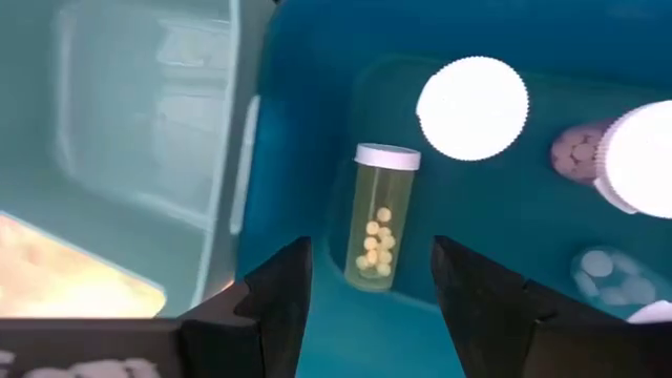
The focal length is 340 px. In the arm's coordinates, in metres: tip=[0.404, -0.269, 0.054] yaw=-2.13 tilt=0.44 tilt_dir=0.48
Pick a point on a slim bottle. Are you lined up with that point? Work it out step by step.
Slim bottle: pixel (378, 214)
Going straight down, the gripper lands at: (397, 221)
Error right in the image: about -0.007 m
Error up in the image: about 0.003 m
Image right, in the arm's axes = (cos(yaw), sin(yaw)) = (cos(-2.13), sin(-2.13)) = (-0.531, -0.848)
Image up, in the arm's axes = (-sin(yaw), cos(yaw)) = (0.848, -0.531)
Move = error right * image right + error up * image up = -0.007 * (-0.531, -0.848) + 0.003 * (0.848, -0.531) = (0.006, 0.004) m
Target = tip + move = (0.404, -0.269) + (0.006, 0.004) = (0.410, -0.265) m
Distance to move = sqrt(0.006^2 + 0.004^2) = 0.007 m
Lined up (within 0.02 m)? 0.007 < 0.02, so yes
